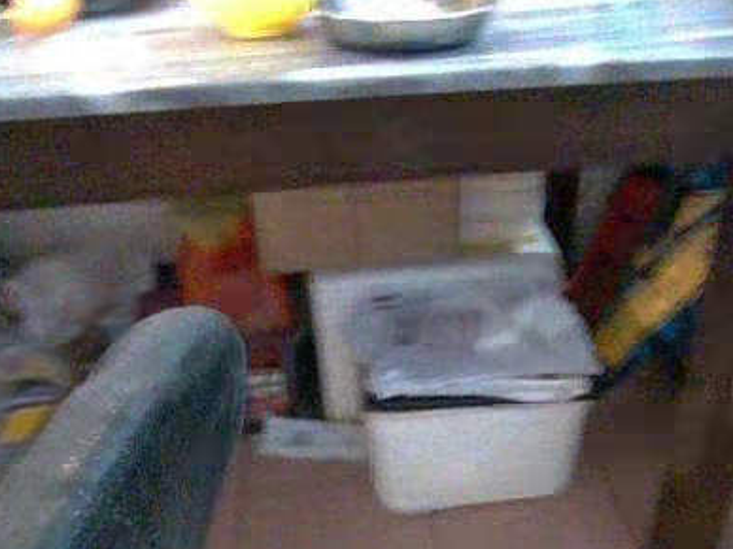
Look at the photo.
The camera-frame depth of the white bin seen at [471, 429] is 40.2 in.
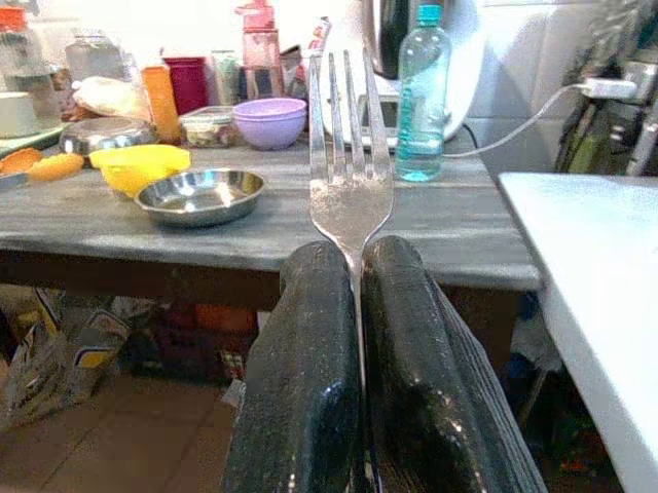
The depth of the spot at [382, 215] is 4.4 in.
